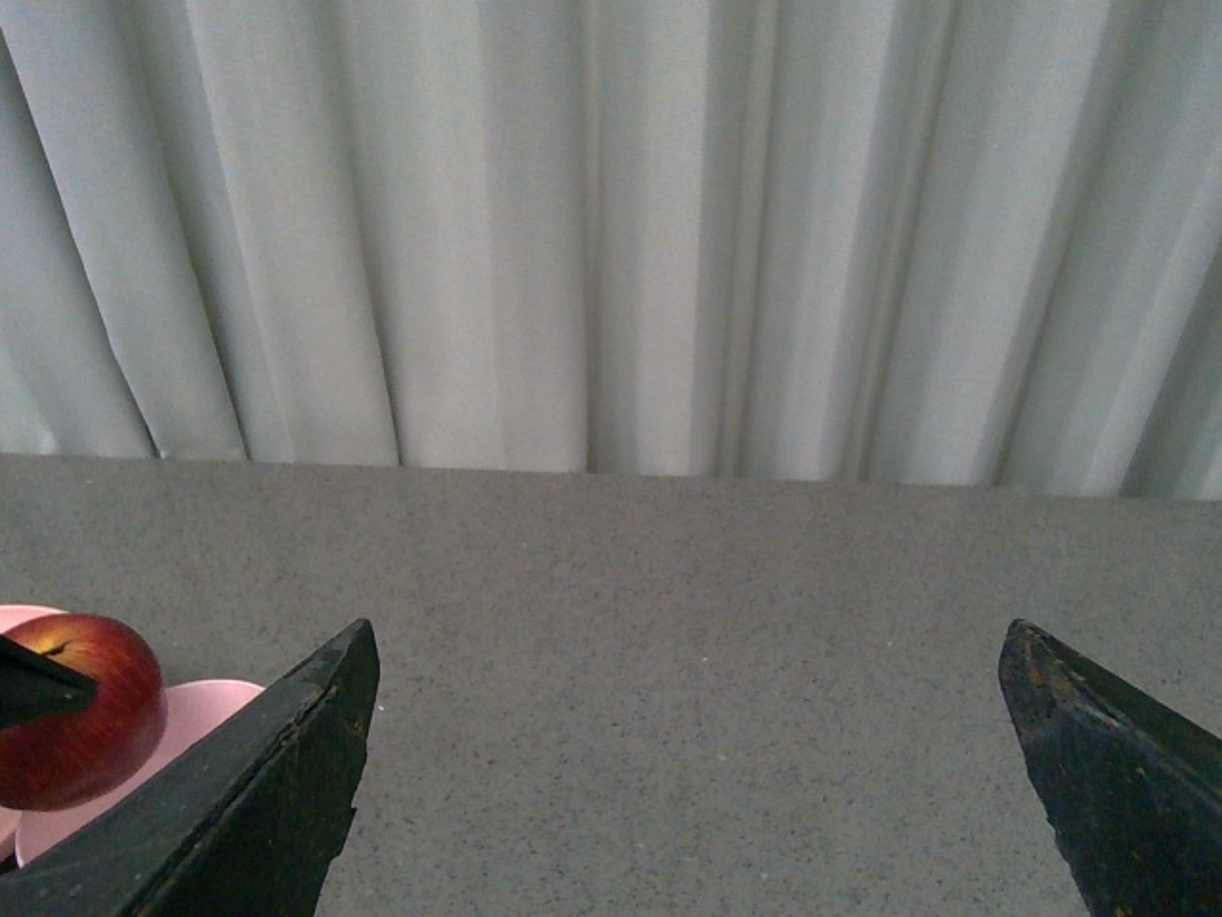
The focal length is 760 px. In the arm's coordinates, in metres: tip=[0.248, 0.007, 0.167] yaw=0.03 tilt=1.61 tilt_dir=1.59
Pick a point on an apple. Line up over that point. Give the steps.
Apple: at (79, 719)
Where the gripper would land: below the picture
Gap right in the picture ≈ -0.211 m
Gap up in the picture ≈ 0.129 m
Picture right, in the arm's axes = (cos(yaw), sin(yaw)) = (cos(0.03), sin(0.03)) = (1.000, 0.030)
Picture up, in the arm's axes = (-sin(yaw), cos(yaw)) = (-0.030, 1.000)
Move = gap right × picture right + gap up × picture up = -0.211 × (1.000, 0.030) + 0.129 × (-0.030, 1.000) = (-0.215, 0.123) m
New position = tip + move = (0.248, 0.007) + (-0.215, 0.123) = (0.033, 0.130) m
Distance to move = √((-0.215)² + 0.123²) = 0.248 m
Already lined up (within 0.02 m)? 0.248 ≥ 0.02, so no
